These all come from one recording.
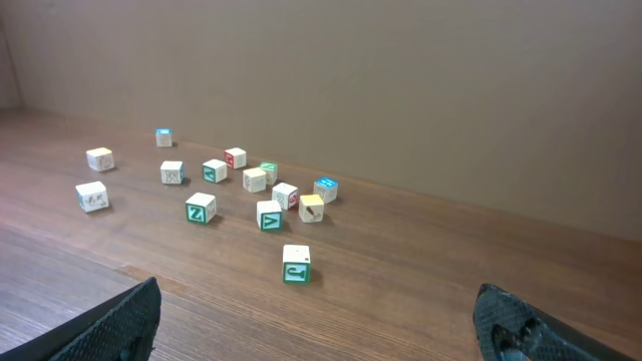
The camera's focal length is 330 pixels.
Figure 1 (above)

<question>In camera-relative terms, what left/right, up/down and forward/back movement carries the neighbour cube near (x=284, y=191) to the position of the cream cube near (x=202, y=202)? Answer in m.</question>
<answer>left: 0.107 / down: 0.013 / back: 0.056</answer>
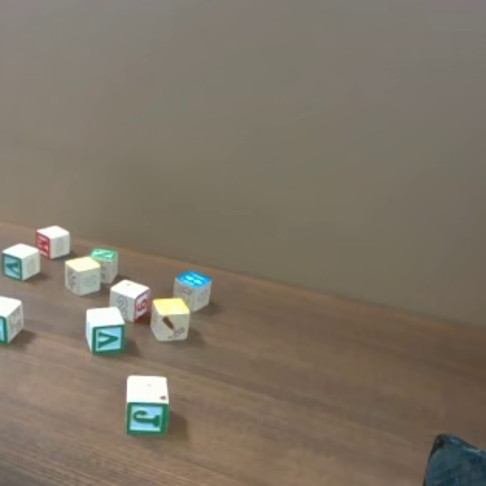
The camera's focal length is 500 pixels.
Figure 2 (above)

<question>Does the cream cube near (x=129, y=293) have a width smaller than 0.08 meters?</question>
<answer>Yep</answer>
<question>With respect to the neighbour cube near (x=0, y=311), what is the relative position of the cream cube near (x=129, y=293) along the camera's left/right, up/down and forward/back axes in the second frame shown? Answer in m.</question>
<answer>right: 0.107 / up: 0.014 / forward: 0.058</answer>
